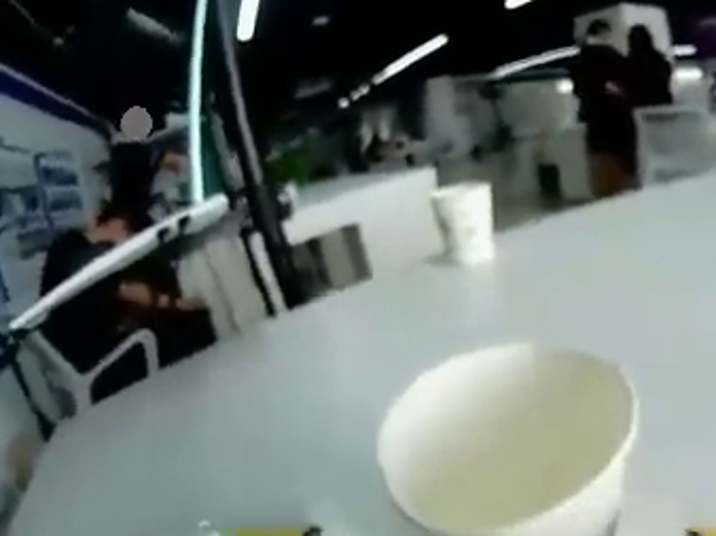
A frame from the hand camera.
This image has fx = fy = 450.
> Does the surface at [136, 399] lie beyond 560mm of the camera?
nope
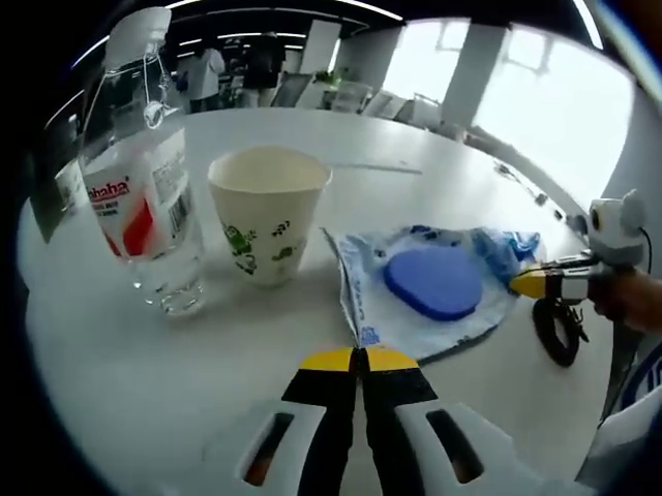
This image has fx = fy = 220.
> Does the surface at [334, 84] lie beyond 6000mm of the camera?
nope
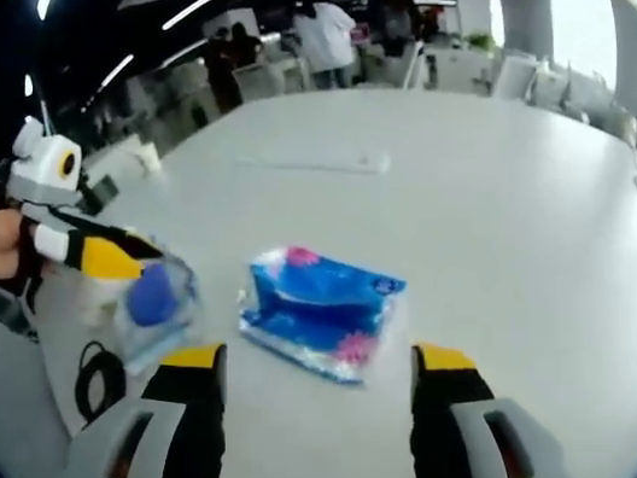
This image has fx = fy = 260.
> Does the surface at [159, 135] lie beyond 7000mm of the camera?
nope
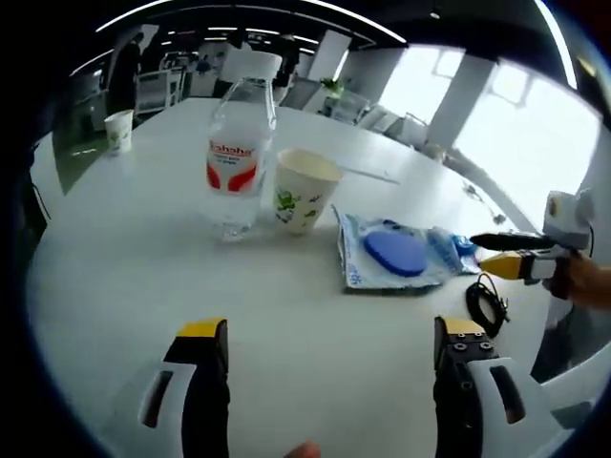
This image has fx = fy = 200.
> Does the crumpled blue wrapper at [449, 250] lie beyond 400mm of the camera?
nope
